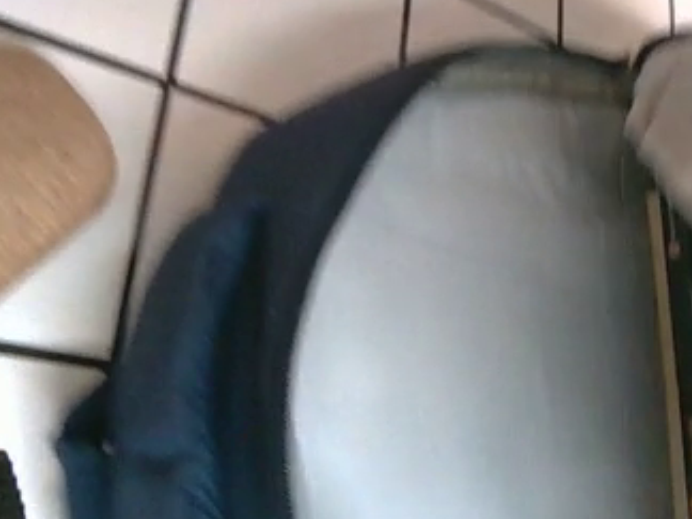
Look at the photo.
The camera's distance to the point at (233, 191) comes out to 284 millimetres.
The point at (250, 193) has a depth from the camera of 270 millimetres.
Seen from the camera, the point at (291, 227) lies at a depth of 241 millimetres.
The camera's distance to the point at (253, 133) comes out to 312 millimetres.
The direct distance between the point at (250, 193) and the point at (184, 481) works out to 89 millimetres.
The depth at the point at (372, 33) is 359 millimetres.
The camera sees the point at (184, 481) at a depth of 229 millimetres.
